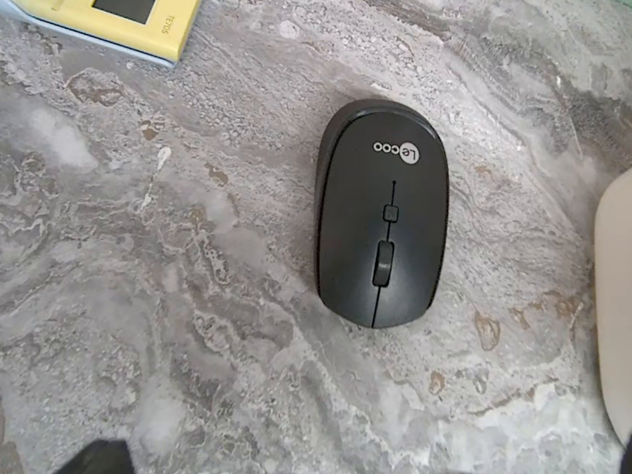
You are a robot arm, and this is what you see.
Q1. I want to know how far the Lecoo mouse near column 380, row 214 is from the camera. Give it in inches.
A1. 8.4 inches.

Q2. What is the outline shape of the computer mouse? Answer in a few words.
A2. A rounded, elongated oval

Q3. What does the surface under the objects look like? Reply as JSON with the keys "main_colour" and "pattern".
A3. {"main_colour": "grey", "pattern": "marbled"}

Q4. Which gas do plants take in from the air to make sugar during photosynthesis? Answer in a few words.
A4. Carbon dioxide

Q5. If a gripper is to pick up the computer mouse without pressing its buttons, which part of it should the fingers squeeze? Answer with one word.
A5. Sides

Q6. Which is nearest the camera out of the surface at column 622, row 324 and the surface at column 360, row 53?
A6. The surface at column 622, row 324.

